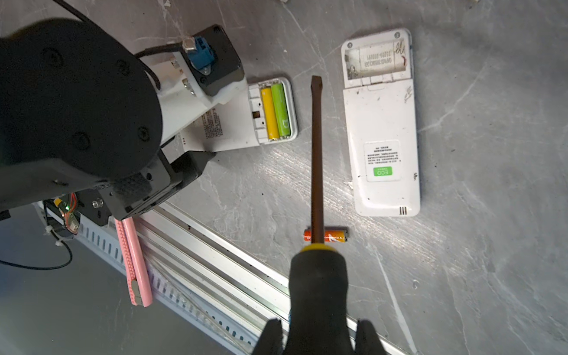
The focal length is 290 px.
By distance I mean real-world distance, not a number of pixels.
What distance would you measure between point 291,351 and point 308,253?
26 millimetres

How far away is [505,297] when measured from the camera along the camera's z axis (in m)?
0.225

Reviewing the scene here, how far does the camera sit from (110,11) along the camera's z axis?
1.112 feet

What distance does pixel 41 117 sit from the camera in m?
0.104

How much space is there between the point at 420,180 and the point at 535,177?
82 millimetres

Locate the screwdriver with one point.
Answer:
(316, 151)

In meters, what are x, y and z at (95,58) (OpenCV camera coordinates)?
(-0.072, -0.044, 0.123)

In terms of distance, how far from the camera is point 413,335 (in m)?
0.270

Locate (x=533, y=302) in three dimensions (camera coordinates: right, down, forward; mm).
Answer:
(203, 95, 217)

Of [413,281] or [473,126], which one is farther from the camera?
[413,281]

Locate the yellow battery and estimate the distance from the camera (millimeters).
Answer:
[269,112], 266 millimeters

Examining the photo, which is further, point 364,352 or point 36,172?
point 36,172

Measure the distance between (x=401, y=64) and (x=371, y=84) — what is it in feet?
0.087

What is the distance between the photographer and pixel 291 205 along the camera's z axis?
29.6 centimetres

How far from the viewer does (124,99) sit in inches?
5.18

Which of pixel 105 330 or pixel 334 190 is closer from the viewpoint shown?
pixel 334 190

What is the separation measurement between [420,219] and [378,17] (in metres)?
0.161

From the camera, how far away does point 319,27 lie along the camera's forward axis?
24.3 cm

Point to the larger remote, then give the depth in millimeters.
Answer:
(383,142), 225 millimeters

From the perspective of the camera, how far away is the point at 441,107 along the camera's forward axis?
215mm
